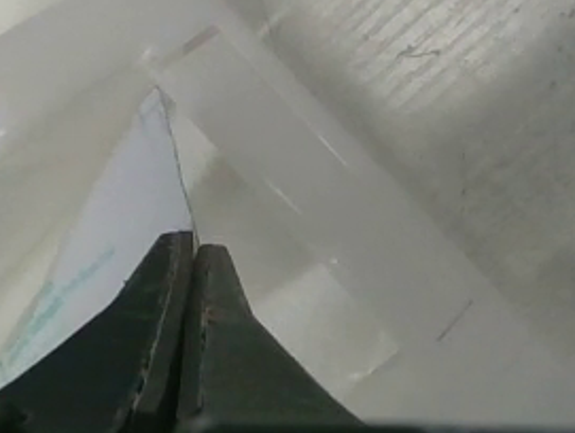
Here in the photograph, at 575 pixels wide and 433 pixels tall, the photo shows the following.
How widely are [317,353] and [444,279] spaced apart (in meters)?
0.065

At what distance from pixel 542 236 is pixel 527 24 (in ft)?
0.179

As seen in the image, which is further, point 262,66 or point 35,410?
point 262,66

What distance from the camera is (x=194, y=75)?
7.77 inches

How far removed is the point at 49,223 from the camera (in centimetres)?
26.1

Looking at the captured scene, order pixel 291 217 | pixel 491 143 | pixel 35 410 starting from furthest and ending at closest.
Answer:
pixel 491 143, pixel 291 217, pixel 35 410

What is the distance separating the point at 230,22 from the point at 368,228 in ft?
0.200

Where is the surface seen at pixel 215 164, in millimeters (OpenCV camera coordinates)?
(-21, -15, 242)

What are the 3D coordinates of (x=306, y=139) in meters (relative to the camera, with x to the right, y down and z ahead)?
(0.004, -0.019, 0.200)

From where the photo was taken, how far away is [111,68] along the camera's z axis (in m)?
0.190

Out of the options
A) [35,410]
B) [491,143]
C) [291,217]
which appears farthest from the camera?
[491,143]

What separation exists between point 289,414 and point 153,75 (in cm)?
13.6

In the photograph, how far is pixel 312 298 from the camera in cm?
24.6

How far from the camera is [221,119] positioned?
19.6 centimetres

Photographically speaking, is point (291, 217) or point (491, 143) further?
point (491, 143)

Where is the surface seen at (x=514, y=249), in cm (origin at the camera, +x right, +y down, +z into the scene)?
(5.9, 0.8, 22.5)

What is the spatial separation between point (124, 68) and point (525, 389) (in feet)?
0.383

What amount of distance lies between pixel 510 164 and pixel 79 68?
112mm

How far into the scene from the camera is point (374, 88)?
22.6 centimetres

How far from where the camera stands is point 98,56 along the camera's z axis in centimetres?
18.6

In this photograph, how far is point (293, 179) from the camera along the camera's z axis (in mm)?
195

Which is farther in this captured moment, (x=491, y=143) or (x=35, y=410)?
(x=491, y=143)

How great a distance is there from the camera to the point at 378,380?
24.6 cm
